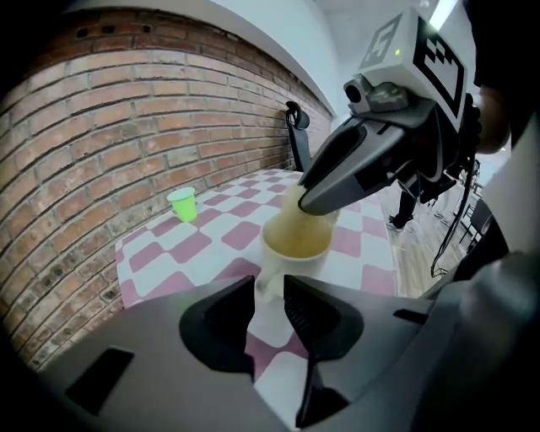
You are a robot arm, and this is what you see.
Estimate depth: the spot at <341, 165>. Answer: 9.0 cm
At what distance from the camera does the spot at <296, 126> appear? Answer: 70.8 cm
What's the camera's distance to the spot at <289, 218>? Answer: 13.5 cm
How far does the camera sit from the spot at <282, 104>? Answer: 73.4 cm
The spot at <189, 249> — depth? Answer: 23.9 cm
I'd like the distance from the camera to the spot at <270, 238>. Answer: 15.2 cm
